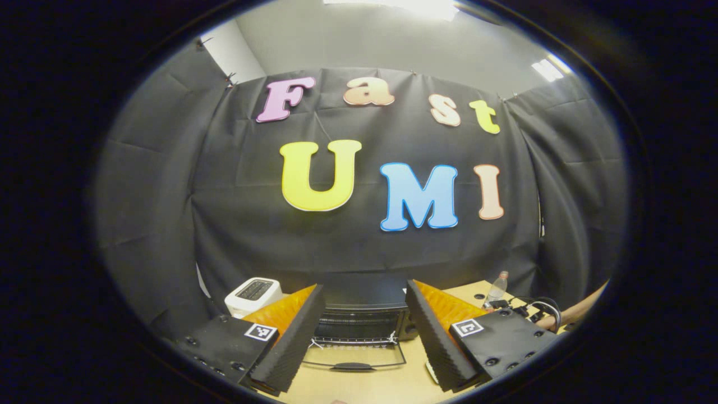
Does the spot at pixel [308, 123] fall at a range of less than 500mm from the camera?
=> No
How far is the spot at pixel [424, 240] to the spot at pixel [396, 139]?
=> Roughly 521mm in a straight line.
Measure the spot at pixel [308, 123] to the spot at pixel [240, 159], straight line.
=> Approximately 379mm.
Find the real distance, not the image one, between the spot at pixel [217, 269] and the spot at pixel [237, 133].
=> About 799mm, straight-line.
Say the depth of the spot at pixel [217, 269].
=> 651mm.
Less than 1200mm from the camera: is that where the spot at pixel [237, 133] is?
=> Yes
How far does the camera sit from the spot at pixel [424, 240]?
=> It's roughly 739mm from the lens.
